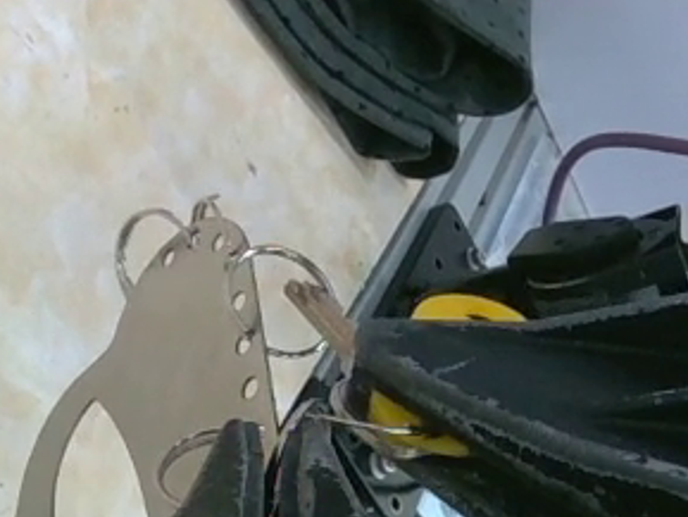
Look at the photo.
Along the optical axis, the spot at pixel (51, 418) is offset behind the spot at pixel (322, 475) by 194 mm.
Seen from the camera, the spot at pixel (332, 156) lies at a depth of 514 mm.
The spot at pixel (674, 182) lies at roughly 760 mm from the camera.
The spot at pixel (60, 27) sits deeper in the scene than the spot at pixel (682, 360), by 206 mm.
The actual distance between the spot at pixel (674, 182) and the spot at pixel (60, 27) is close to 517 mm.
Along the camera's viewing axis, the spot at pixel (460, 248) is 581 mm out.
